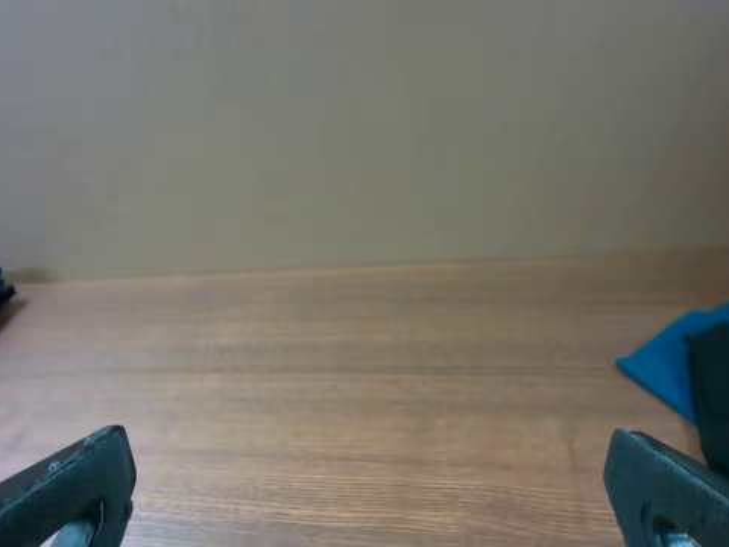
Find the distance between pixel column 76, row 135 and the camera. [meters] 0.624 m
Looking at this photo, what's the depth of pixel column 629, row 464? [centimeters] 8.7 cm
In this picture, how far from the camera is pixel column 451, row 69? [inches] 20.2 in
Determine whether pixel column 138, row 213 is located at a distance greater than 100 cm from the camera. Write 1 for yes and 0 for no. 0
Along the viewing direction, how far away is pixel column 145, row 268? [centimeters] 70.9 cm
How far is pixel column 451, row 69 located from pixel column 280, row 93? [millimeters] 192 mm
